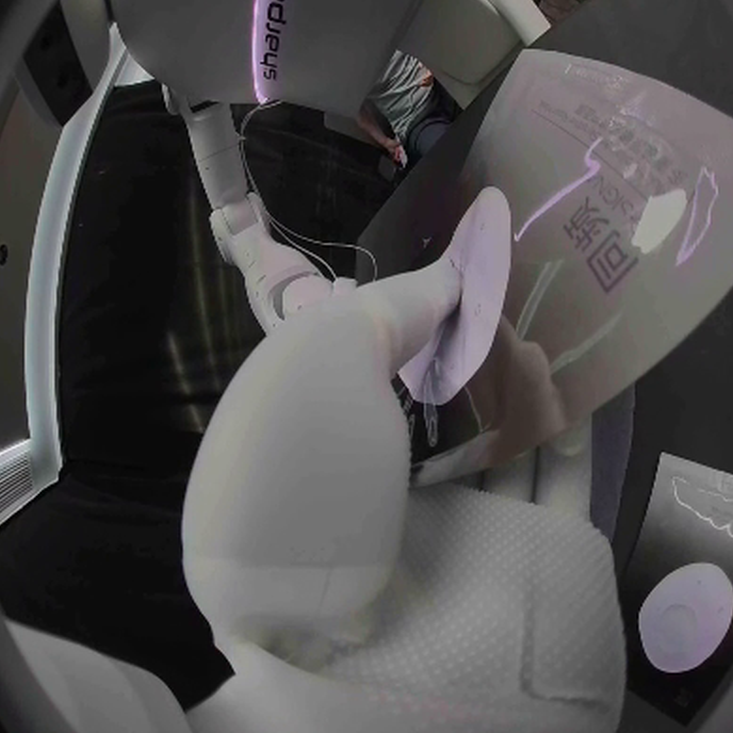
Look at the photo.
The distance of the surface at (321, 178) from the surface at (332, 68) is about 95.0cm.
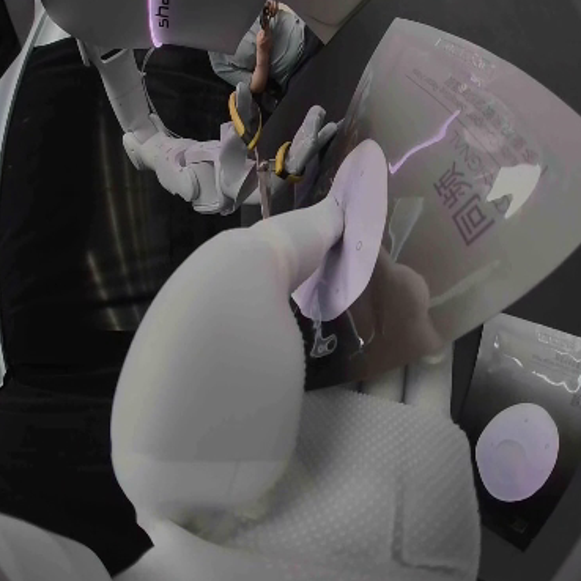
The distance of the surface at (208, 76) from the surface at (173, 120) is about 34.4cm.
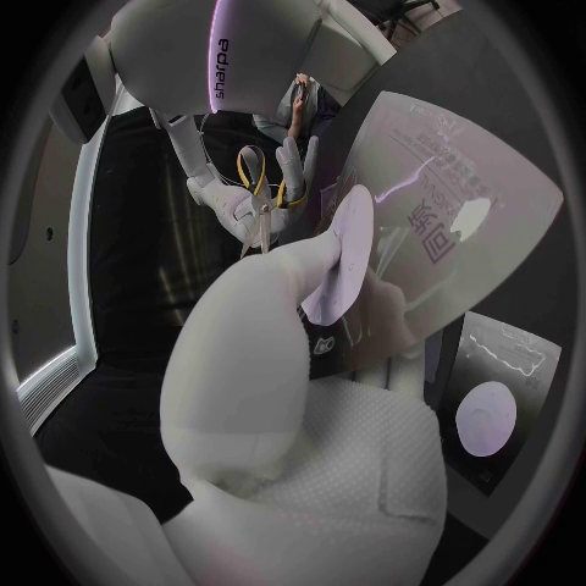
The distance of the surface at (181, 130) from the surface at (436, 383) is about 65.5cm.
